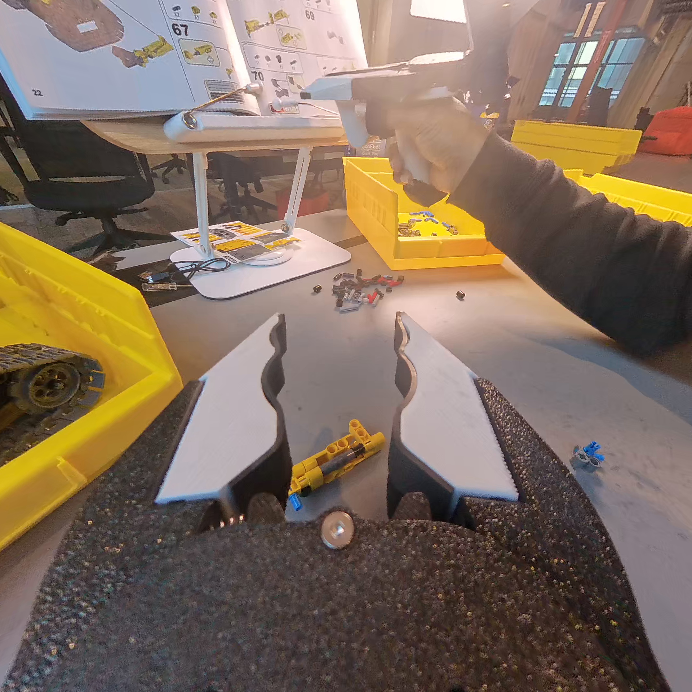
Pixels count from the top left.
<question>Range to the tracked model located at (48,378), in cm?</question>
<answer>19.3 centimeters</answer>
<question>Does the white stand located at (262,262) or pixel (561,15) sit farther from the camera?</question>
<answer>pixel (561,15)</answer>
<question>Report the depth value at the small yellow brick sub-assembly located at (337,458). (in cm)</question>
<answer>18.0 centimeters</answer>
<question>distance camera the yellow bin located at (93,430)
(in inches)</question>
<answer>5.8 inches</answer>
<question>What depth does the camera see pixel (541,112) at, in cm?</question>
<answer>437.3 centimeters</answer>
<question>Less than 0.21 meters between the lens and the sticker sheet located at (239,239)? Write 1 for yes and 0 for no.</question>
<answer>0</answer>
